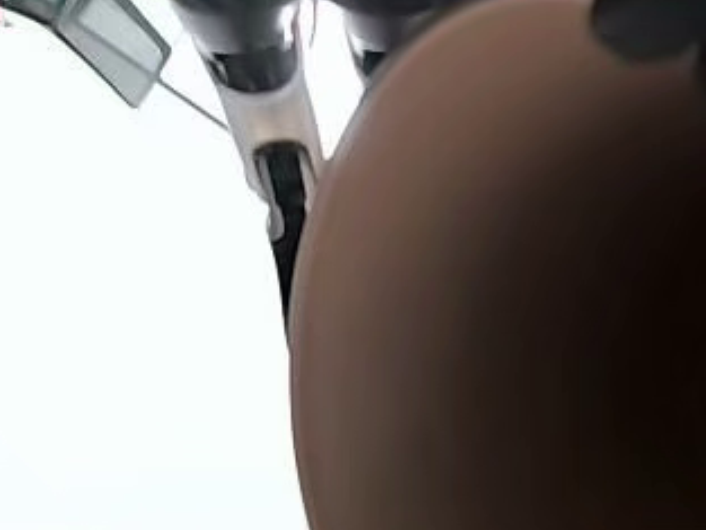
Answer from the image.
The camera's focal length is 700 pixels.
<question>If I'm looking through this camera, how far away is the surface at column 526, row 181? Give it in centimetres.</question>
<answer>11.4 cm.</answer>
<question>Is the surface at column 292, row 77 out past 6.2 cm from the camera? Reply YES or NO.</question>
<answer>YES.</answer>
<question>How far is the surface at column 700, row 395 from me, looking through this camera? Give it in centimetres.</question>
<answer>13.8 cm.</answer>
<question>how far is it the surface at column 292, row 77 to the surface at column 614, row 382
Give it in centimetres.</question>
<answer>8.5 cm.</answer>
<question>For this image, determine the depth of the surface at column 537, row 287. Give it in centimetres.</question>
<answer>12.8 cm.</answer>
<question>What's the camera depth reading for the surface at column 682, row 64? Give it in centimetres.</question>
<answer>8.9 cm.</answer>
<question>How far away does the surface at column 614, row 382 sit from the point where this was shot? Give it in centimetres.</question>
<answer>13.5 cm.</answer>
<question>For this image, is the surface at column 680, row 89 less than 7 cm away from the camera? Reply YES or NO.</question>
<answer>NO.</answer>
